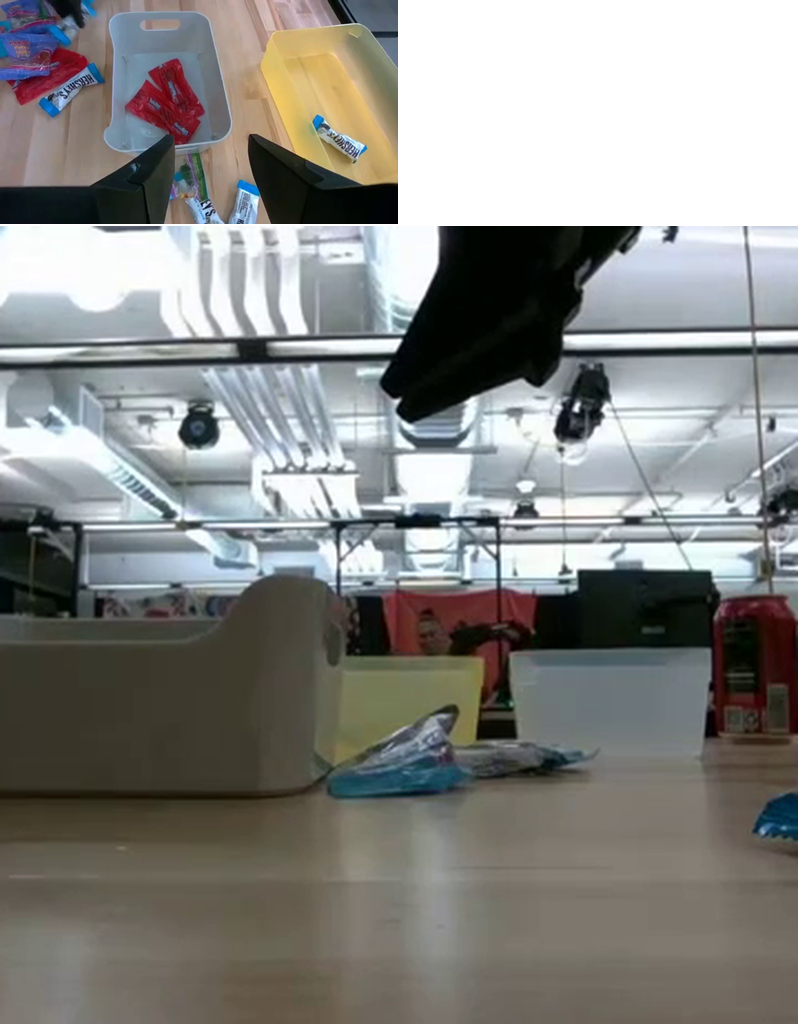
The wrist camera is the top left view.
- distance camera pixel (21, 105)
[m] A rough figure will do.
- That's 0.29 m.
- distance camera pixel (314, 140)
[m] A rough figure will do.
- That's 0.25 m.
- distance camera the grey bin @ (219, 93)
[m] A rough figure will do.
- That's 0.26 m.
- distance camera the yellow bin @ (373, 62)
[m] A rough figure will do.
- That's 0.34 m.
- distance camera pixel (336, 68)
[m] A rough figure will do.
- That's 0.38 m.
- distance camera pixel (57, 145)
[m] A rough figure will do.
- That's 0.27 m.
